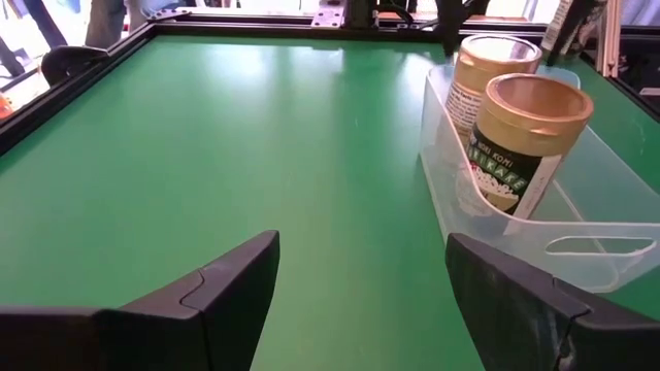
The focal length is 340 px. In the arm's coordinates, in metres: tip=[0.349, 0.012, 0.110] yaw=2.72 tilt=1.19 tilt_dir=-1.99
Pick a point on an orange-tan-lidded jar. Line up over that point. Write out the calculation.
Orange-tan-lidded jar: pixel (485, 56)
Going straight down, the gripper lands: below the picture
Gap right in the picture ≈ 0.093 m
Gap up in the picture ≈ 0.161 m
Picture right, in the arm's axes = (cos(yaw), sin(yaw)) = (cos(2.72), sin(2.72)) = (-0.912, 0.409)
Picture up, in the arm's axes = (-sin(yaw), cos(yaw)) = (-0.409, -0.912)
Move = gap right · picture right + gap up · picture up = 0.093 · (-0.912, 0.409) + 0.161 · (-0.409, -0.912) = (-0.151, -0.109) m
New position = tip + move = (0.349, 0.012) + (-0.151, -0.109) = (0.198, -0.097) m
Distance to move = √((-0.151)² + (-0.109)²) = 0.186 m
Lined up to begin with (within 0.02 m)? 0.186 ≥ 0.02, so no
